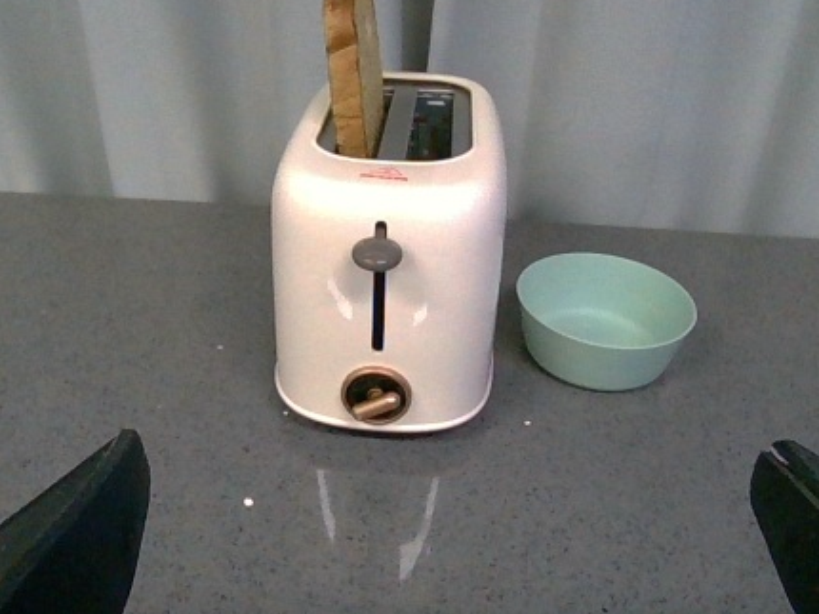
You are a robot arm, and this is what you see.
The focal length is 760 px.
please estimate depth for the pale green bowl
566 mm
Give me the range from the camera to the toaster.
361 mm
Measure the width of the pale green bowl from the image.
115 mm
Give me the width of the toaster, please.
120 mm
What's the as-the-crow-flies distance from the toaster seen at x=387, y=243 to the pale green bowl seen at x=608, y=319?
268 mm
